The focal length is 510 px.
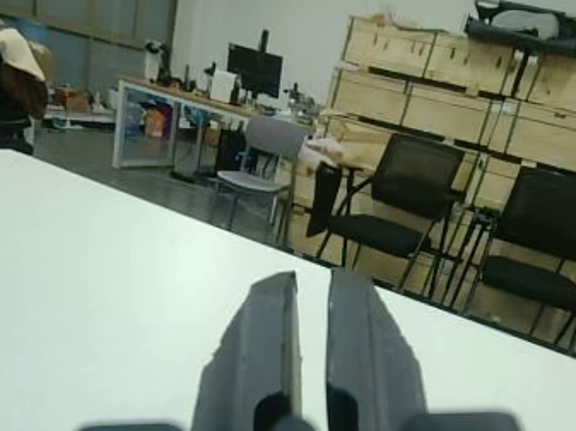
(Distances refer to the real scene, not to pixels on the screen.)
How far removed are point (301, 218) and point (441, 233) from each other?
799 mm

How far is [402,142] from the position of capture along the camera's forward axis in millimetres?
2758

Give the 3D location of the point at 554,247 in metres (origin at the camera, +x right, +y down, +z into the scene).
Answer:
(1.246, 0.144, 2.332)

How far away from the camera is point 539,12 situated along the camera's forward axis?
2.676 m

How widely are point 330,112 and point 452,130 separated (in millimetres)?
771

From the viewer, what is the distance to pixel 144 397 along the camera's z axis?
34.6 centimetres

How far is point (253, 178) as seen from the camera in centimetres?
294.1

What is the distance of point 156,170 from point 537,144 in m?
2.772

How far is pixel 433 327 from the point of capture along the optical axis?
0.578m

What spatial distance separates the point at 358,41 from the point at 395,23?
23.3 centimetres

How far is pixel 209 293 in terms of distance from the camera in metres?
0.547

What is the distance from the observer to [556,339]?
233.5 cm

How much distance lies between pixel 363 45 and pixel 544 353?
2855 millimetres

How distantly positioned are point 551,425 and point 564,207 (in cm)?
219.9

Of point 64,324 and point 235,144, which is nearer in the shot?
point 64,324

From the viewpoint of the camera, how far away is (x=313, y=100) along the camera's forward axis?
4102mm

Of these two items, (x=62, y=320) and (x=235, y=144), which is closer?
(x=62, y=320)

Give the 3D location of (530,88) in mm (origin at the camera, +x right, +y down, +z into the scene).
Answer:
(1253, -649, 2715)

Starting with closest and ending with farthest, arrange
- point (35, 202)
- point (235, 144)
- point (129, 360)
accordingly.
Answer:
point (129, 360)
point (35, 202)
point (235, 144)

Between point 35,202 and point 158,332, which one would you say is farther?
point 35,202

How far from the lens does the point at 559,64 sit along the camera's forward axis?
2665mm

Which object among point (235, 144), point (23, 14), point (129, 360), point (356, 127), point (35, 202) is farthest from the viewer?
point (23, 14)

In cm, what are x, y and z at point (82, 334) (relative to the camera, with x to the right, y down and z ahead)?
(-16.8, 9.7, 41.2)
